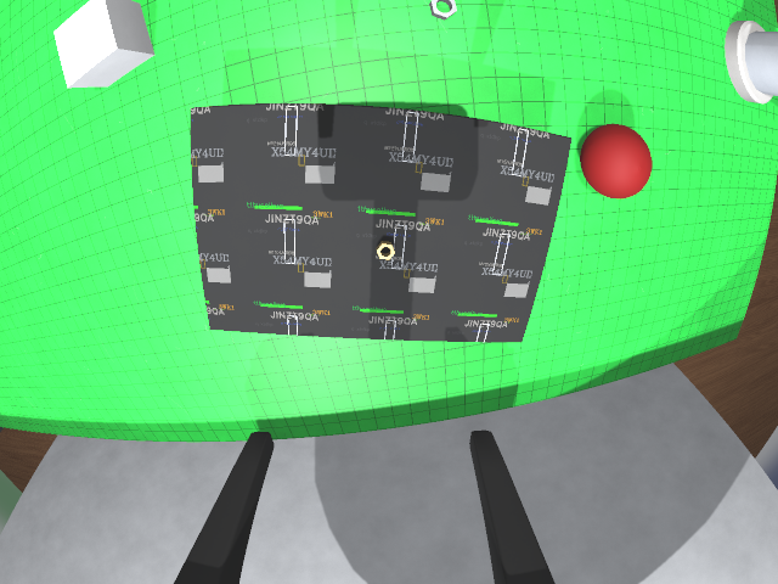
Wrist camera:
Operator: Say the move that gets the fingers lined up with the ball at (615, 161).
[A] 16 cm right, 9 cm down
[B] 16 cm right, 9 cm up
[C] 16 cm left, 9 cm down
[D] 16 cm left, 9 cm up
Robot: B
Operator: Gripper needs to go left or right to reach the cube at (102, 43)?
[A] left
[B] right
Robot: A
Operator: What forward distance along the approach axis separates the fingertips from the ball at (615, 161)?
[A] 25 cm
[B] 14 cm
Robot: B
Operator: Looking through the wrist camera, do I go up or down to face the nut at (385, 254) head-on?
[A] up
[B] down
Robot: A
